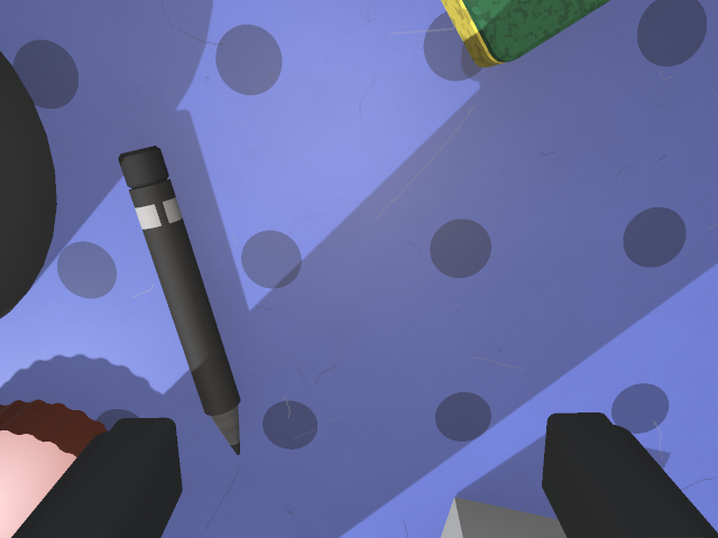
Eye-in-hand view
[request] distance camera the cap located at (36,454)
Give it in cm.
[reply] The cap located at (36,454) sits about 15.5 cm away.
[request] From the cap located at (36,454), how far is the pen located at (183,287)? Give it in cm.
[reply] Looks like 6.3 cm.
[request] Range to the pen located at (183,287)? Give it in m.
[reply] Close to 0.147 m.
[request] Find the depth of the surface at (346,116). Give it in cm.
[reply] Maybe 14.4 cm.
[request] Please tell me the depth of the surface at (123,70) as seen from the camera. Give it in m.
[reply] 0.142 m from the camera.
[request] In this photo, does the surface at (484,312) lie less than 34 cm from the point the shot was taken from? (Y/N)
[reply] Y
